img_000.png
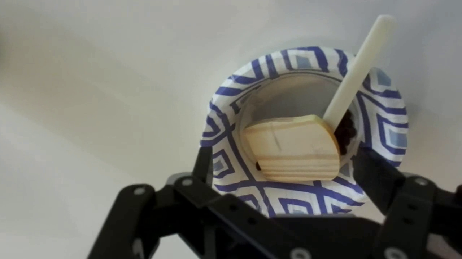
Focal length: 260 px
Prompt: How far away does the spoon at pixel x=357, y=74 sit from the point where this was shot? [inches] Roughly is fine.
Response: 6

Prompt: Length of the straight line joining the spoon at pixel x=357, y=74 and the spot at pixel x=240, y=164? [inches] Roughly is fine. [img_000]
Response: 5

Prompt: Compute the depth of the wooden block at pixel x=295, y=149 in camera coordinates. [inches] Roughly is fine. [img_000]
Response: 8

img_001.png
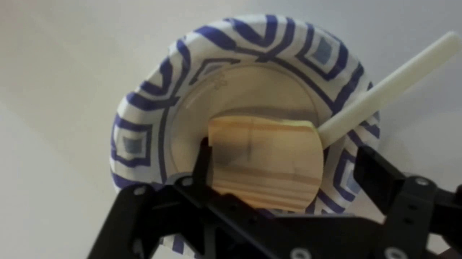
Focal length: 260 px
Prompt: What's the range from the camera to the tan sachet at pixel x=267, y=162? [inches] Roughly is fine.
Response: 6

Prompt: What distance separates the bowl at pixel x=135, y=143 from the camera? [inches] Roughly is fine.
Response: 6

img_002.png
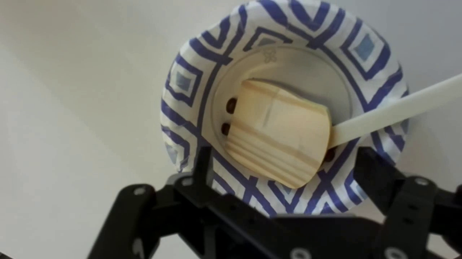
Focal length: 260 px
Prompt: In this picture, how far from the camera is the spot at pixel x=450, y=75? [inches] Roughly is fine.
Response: 7

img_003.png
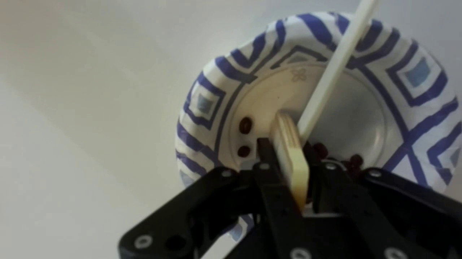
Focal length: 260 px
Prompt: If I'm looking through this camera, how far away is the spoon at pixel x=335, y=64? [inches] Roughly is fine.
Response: 5

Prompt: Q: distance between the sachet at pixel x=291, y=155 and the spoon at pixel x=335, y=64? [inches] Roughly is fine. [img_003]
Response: 2

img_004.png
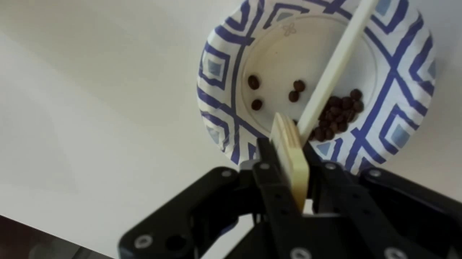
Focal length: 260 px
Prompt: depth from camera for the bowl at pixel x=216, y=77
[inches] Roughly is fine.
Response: 7

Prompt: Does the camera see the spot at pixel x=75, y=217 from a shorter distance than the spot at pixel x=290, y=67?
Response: no

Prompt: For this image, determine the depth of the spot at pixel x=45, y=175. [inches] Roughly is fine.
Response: 11

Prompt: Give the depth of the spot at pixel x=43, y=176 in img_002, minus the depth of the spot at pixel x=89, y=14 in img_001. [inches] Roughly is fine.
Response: 3

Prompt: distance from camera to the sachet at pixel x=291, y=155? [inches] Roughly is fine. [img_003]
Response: 5

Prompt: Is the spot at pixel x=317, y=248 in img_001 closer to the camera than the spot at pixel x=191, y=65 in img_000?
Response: yes

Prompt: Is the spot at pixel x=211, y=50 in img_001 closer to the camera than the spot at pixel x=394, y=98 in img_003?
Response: yes

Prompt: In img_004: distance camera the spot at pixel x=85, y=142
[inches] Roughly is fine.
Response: 10

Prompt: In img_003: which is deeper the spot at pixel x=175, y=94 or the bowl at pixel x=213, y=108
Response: spot at pixel x=175, y=94

